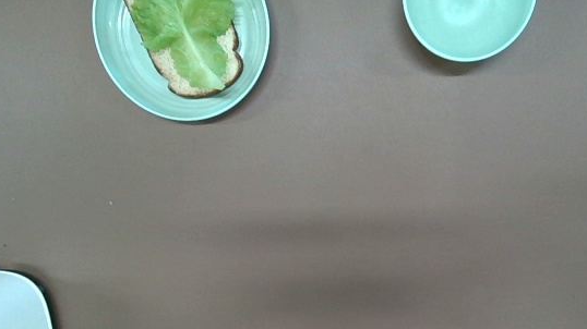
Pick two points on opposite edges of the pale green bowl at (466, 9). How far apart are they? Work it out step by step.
Physical size: about 12.8 cm
Edges: (405, 12), (531, 12)
Size in pixels = 531 - 405 = 126 px
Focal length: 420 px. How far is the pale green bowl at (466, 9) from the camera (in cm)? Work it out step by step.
Depth = focal length * physical size / size in pixels = 420 * 12.8 / 126 = 42.7 cm
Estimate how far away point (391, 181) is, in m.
0.520
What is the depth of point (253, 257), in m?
0.547
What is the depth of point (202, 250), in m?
0.547
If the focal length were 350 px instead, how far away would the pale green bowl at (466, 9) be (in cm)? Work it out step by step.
Depth = focal length * physical size / size in pixels = 350 * 12.8 / 126 = 35.6 cm
